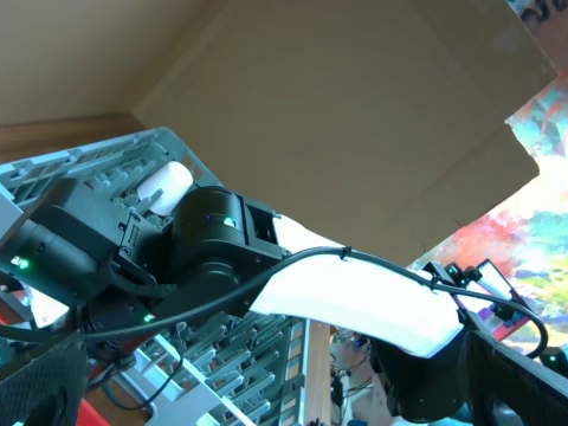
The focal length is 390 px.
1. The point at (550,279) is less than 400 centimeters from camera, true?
Yes
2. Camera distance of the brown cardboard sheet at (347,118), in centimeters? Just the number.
93.6
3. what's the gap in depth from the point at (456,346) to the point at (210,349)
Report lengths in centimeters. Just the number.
26.0
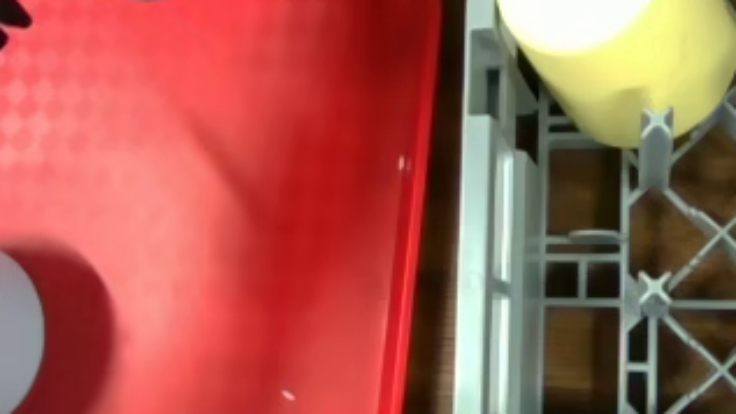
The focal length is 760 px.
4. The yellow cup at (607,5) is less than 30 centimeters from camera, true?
Yes
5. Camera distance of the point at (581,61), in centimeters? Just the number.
23.9
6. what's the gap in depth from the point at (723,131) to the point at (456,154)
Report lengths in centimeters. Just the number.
4.6
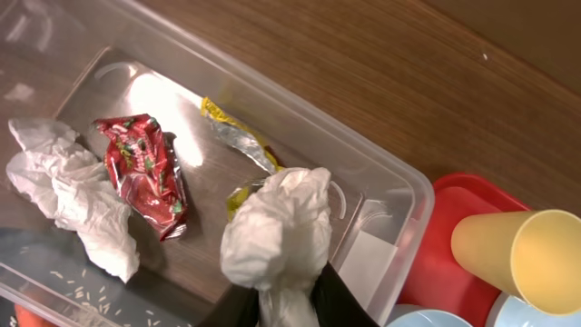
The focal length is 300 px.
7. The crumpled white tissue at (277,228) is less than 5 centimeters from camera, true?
No
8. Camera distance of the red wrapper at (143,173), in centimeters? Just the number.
25.2
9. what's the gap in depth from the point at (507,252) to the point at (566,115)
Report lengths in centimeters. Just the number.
11.5
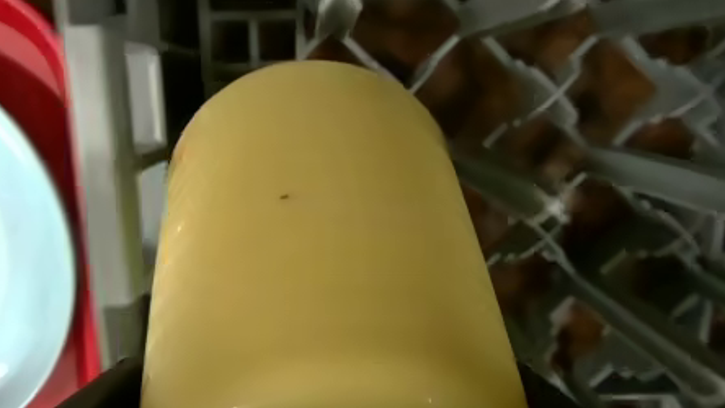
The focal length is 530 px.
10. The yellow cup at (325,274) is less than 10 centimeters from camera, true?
Yes
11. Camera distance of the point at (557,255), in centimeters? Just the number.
21.6
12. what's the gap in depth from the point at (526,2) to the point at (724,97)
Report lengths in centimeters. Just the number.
7.2
